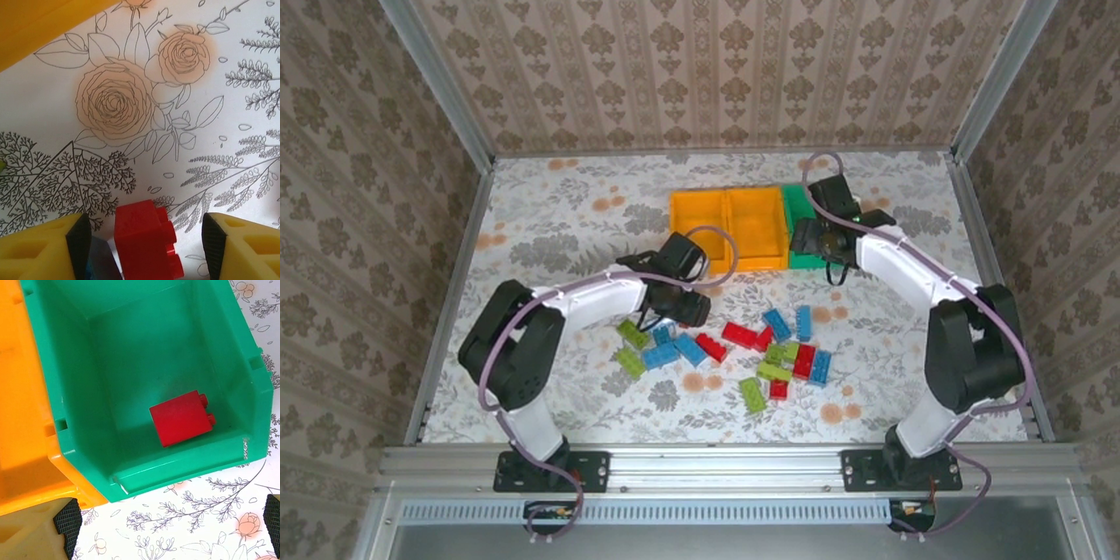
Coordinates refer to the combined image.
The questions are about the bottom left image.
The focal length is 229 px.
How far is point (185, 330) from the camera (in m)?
0.206
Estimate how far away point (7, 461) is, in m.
0.215
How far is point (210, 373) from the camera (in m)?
0.200
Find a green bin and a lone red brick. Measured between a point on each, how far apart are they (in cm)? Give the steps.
Green bin: pixel (255, 396), depth: about 12.3 cm
Lone red brick: pixel (180, 419), depth: about 16.7 cm
Gap across the image: about 4.0 cm
Depth gap = 16.7 - 12.3 = 4.4 cm
Straight-line distance = sqrt(gap across the image^2 + depth gap^2) = sqrt(4.0^2 + 4.4^2) = 5.9 cm
